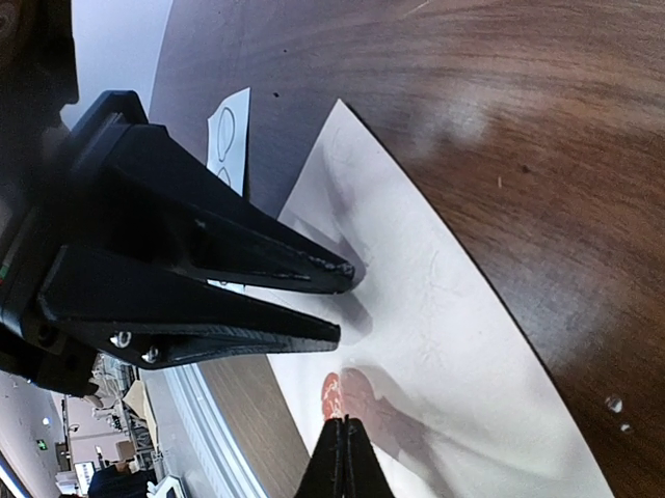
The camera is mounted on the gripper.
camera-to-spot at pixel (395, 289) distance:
98 millimeters
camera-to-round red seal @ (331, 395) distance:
99 millimeters
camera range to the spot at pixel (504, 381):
71 millimeters
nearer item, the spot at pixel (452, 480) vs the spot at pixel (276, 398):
the spot at pixel (452, 480)
